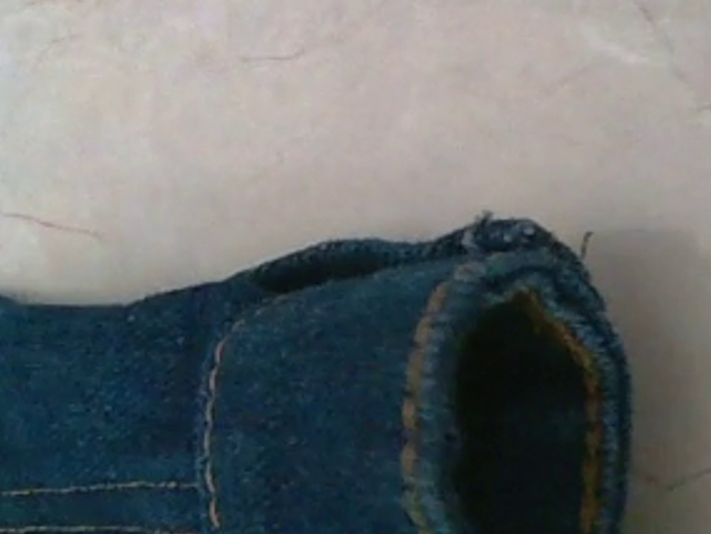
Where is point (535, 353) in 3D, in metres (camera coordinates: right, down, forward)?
(0.017, 0.008, 0.091)

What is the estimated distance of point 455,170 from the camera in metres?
0.117

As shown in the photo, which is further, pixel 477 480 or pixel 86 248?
pixel 86 248

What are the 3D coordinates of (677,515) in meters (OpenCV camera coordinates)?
(0.034, 0.026, 0.101)

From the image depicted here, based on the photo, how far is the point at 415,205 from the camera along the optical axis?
0.121 m

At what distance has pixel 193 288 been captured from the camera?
133 mm

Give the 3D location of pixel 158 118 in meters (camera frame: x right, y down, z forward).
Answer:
(-0.029, -0.022, 0.148)

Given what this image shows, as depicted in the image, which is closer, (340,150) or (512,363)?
(512,363)

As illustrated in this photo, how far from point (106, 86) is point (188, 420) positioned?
5.8cm

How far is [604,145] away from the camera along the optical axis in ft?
0.347

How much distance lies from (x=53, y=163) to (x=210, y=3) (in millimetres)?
41

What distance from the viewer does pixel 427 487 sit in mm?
82

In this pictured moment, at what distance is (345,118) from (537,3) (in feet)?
0.096

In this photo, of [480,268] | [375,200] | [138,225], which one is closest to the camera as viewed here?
[480,268]

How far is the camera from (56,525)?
145mm

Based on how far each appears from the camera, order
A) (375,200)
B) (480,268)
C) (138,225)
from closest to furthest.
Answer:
(480,268)
(375,200)
(138,225)

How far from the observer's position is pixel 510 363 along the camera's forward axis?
0.304ft

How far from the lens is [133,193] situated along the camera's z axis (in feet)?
0.495

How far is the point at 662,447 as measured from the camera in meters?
0.102

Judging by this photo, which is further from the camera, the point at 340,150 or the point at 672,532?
the point at 340,150

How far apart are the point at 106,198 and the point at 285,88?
0.039m

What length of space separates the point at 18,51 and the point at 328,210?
0.072m
